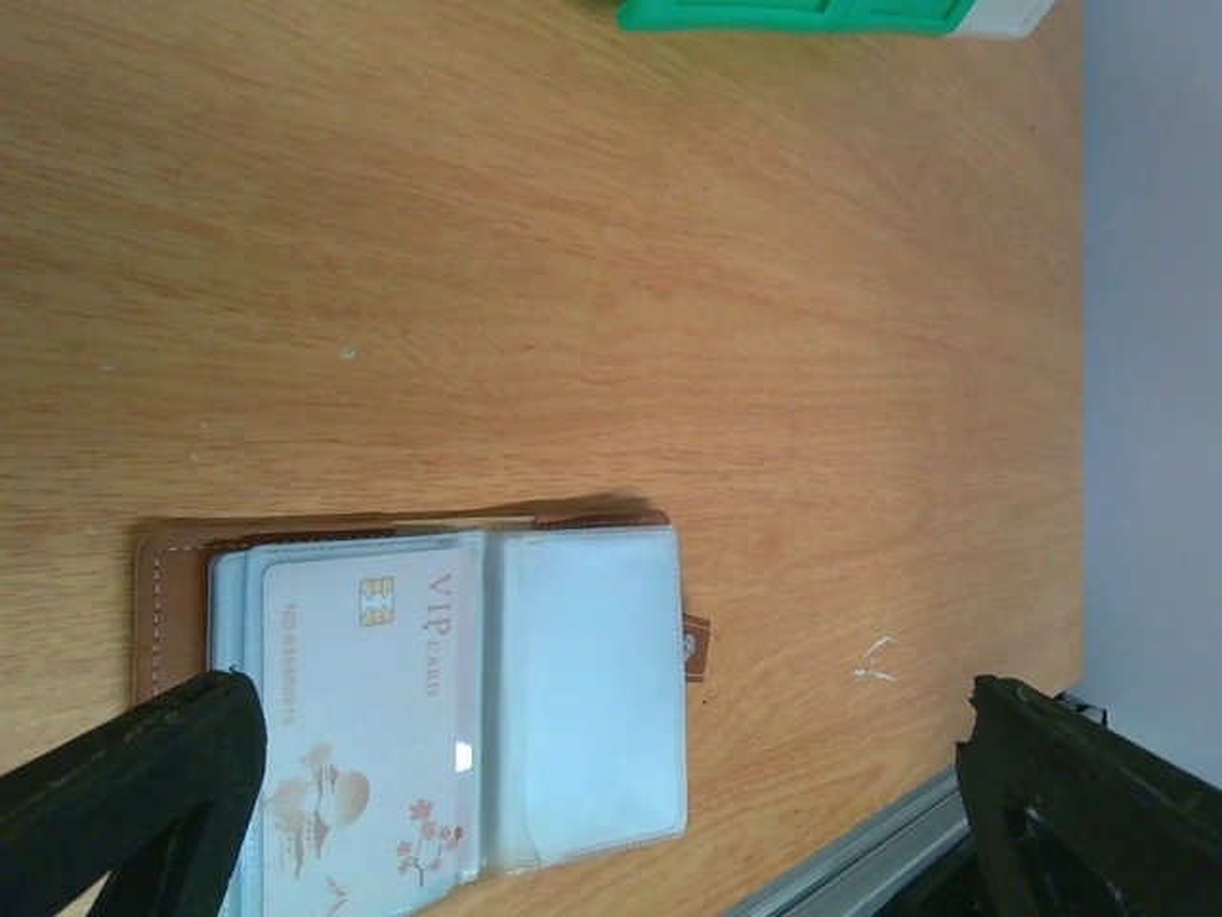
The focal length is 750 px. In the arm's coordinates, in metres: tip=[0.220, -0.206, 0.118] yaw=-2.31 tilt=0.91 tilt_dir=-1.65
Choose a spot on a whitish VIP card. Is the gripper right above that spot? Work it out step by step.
Whitish VIP card: at (371, 705)
Going straight down, the gripper lands at: (291, 617)
Offset right in the picture ≈ 0.019 m
Offset up in the picture ≈ -0.023 m
Picture right, in the arm's axes = (cos(yaw), sin(yaw)) = (cos(-2.31), sin(-2.31)) = (-0.674, -0.739)
Picture up, in the arm's axes = (-sin(yaw), cos(yaw)) = (0.739, -0.674)
Move = offset right × picture right + offset up × picture up = 0.019 × (-0.674, -0.739) + (-0.023) × (0.739, -0.674) = (-0.030, 0.001) m
New position = tip + move = (0.220, -0.206) + (-0.030, 0.001) = (0.190, -0.205) m
Length of the move = √((-0.030)² + 0.001²) = 0.030 m
Lined up (within 0.02 m)? 0.030 ≥ 0.02, so no
